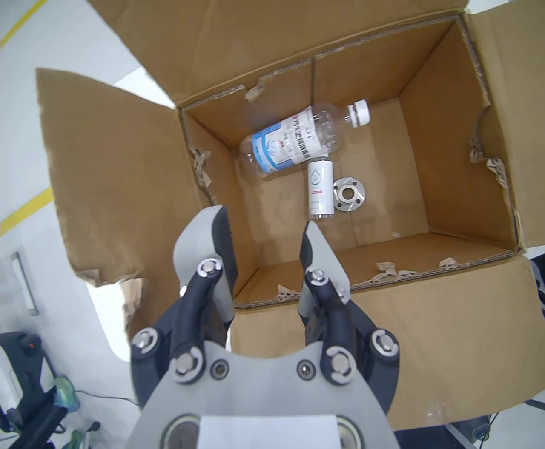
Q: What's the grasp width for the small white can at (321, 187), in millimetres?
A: It measures about 36 millimetres.
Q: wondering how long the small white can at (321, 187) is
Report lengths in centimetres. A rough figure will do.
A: around 9 centimetres
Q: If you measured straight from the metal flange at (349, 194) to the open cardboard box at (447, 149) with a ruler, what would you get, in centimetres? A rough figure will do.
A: I get 13 centimetres.
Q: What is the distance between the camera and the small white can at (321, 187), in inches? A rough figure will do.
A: Depth: 12 inches.
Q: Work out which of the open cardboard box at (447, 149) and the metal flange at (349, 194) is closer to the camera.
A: Should be the open cardboard box.
